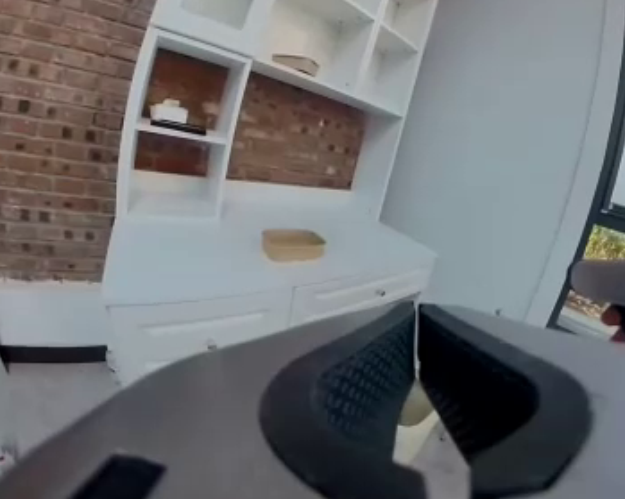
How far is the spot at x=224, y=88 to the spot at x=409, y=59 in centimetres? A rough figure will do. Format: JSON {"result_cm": 80}
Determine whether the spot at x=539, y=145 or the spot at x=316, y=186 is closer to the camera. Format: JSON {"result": "spot at x=539, y=145"}
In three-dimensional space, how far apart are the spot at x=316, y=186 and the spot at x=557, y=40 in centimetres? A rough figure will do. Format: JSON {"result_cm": 141}
